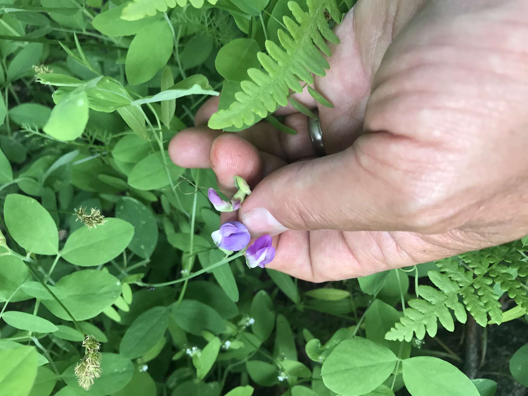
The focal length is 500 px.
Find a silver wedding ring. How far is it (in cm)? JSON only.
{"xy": [316, 134], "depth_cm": 22.1}
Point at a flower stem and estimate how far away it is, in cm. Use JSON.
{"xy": [194, 273], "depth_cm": 20.0}
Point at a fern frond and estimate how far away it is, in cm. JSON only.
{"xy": [465, 289], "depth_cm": 19.1}
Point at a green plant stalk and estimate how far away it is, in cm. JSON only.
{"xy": [190, 239], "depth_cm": 23.0}
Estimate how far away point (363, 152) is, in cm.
15.5
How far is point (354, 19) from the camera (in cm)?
19.6
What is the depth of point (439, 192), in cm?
14.8
